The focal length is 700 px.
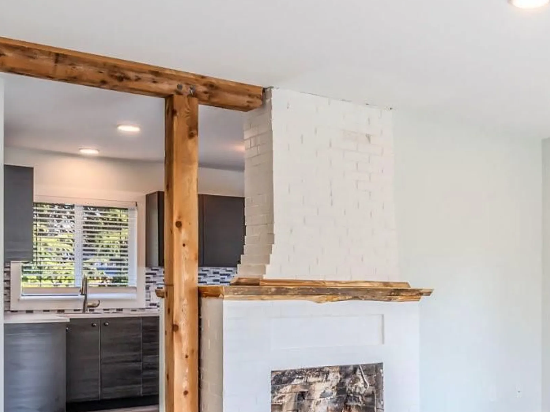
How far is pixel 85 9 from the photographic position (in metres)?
3.59

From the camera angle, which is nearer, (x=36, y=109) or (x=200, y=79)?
(x=200, y=79)

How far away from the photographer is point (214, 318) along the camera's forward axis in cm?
441

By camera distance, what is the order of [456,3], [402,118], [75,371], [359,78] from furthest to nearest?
[75,371] > [402,118] > [359,78] > [456,3]

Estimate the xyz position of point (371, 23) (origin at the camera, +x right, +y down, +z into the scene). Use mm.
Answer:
(496, -901, 3628)

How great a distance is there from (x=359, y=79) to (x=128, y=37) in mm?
1452

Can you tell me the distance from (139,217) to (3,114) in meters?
2.51

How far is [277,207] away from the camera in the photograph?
15.5 ft

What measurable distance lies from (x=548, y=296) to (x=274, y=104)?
304 cm

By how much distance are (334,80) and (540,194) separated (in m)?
2.59

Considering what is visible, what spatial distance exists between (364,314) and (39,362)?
304 cm

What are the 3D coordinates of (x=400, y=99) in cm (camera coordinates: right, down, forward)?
(90, -74, 501)

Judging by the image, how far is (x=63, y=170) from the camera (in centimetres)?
751

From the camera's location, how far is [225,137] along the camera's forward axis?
656cm

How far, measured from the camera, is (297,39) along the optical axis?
153 inches

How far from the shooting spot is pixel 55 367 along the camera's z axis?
6.23 meters

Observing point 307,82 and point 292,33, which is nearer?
point 292,33

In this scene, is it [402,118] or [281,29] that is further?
[402,118]

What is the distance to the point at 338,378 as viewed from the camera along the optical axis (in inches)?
195

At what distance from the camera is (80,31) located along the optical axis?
3878 millimetres

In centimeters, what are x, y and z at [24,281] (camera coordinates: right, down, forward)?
(-250, 79, 733)

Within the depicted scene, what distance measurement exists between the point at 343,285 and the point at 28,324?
2.99m

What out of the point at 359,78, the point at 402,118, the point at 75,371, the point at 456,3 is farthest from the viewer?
the point at 75,371
